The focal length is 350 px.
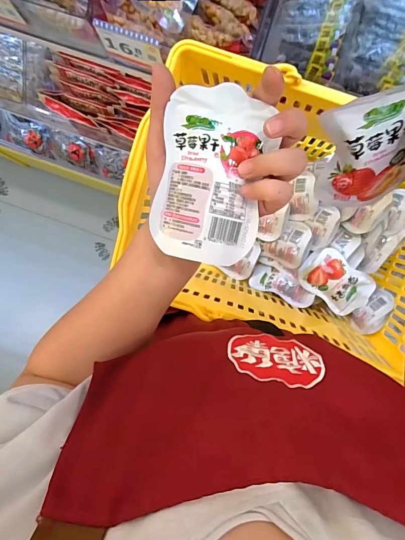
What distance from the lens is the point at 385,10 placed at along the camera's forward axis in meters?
0.451

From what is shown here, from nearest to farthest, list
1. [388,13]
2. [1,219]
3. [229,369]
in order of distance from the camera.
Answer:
[229,369] → [388,13] → [1,219]

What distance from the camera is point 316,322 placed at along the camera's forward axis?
56.7 cm

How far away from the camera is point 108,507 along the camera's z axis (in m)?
0.169

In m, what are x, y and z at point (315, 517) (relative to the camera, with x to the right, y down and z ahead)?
(0.056, 0.123, 0.176)

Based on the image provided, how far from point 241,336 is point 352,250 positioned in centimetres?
37.4

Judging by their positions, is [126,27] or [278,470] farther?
[126,27]

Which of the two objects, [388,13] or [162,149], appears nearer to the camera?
[162,149]

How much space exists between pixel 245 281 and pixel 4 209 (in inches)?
49.85

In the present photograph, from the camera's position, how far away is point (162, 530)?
161mm

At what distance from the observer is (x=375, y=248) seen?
599mm

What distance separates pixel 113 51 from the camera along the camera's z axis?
506 mm

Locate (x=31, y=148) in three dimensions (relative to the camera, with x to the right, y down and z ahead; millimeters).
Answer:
(-465, -332, 965)

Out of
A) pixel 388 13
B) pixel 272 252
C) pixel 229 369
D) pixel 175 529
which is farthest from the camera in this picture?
pixel 272 252

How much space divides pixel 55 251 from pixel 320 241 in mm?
1358

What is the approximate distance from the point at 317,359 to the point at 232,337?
6.9 cm

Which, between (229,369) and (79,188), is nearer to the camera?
(229,369)

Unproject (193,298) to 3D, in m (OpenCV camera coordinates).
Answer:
(-0.013, 0.039, 0.481)

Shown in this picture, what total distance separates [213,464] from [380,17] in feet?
1.795

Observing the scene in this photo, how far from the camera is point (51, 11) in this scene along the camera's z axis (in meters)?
0.479

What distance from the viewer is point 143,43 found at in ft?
1.535

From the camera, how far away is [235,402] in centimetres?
22.0

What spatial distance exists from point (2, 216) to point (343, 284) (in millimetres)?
1431
